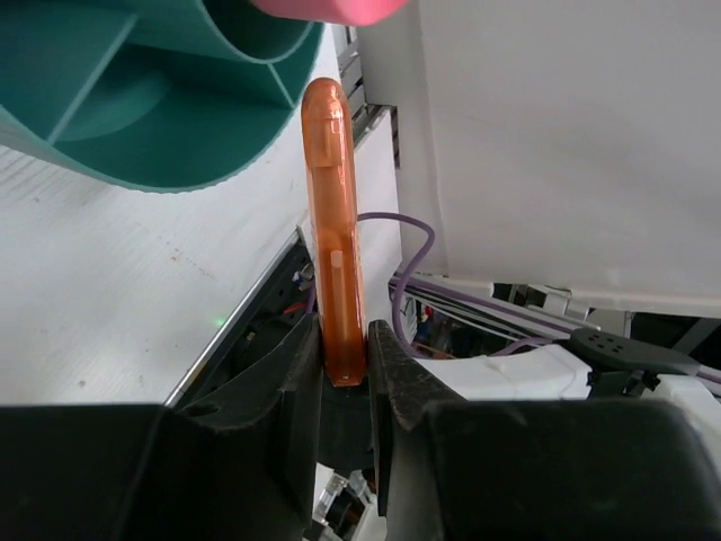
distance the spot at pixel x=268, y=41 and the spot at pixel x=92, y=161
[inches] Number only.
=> 3.0
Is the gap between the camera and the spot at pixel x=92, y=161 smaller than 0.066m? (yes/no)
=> no
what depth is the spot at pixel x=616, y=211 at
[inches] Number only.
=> 20.7
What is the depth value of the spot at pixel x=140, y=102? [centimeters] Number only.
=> 19.6
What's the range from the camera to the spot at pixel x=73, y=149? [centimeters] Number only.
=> 16.9
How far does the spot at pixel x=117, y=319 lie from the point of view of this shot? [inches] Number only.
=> 10.1
